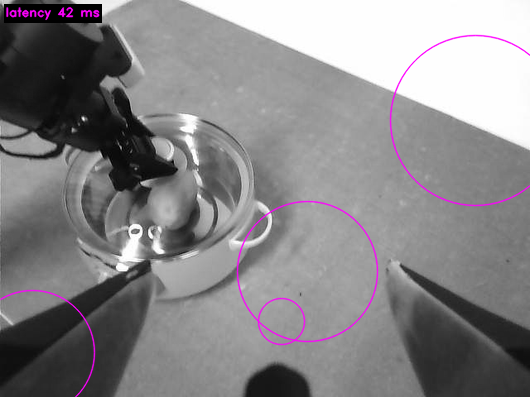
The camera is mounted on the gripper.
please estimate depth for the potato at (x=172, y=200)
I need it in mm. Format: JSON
{"estimate_mm": 511}

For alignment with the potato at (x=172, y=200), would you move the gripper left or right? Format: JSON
{"estimate": "left"}

